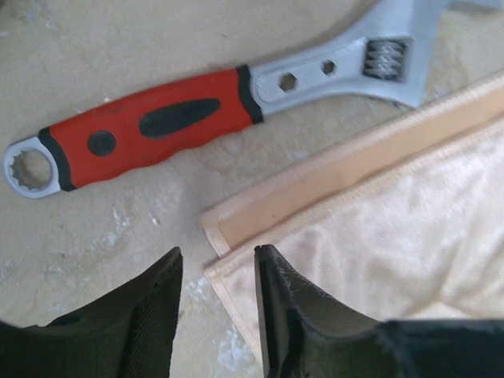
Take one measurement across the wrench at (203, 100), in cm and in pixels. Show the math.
Real size ≈ 21.1 cm
Opposite edges: (7, 148), (433, 45)
Size in pixels = √((433 − 7)² + (148 − 45)²) = 438 px
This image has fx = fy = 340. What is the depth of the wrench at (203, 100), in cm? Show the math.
Depth = focal length × real size / size in pixels = 340 × 21.1 / 438 = 16.4 cm
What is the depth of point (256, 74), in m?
0.163
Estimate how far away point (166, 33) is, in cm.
16.8
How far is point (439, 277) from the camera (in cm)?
20.3
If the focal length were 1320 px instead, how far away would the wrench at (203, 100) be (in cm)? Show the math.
Depth = focal length × real size / size in pixels = 1320 × 21.1 / 438 = 63.6 cm
